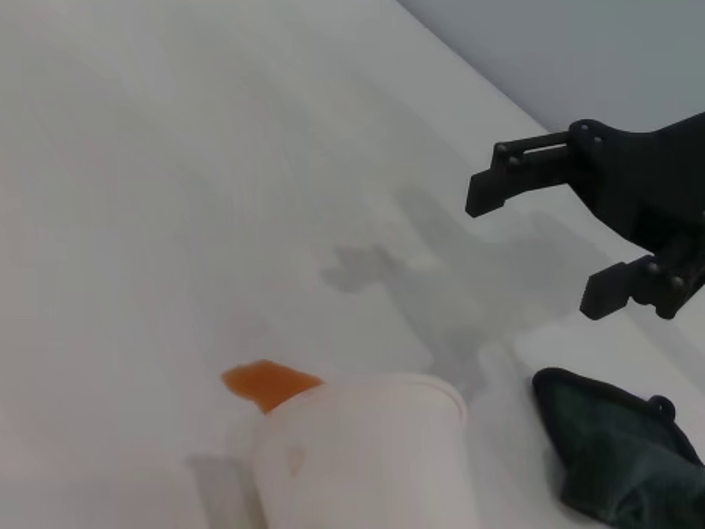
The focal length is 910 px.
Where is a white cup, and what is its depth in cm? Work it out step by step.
Position in the image: (362, 453)
Edges: (254, 451), (464, 451)
Span in pixels = 464 - 254 = 210 px
Real span ≈ 6.4 cm
Distance = focal length · real span / span in pixels = 910 · 6.4 / 210 = 27.7 cm
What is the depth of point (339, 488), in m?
0.257
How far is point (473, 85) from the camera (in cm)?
84.6
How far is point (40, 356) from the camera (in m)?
0.298
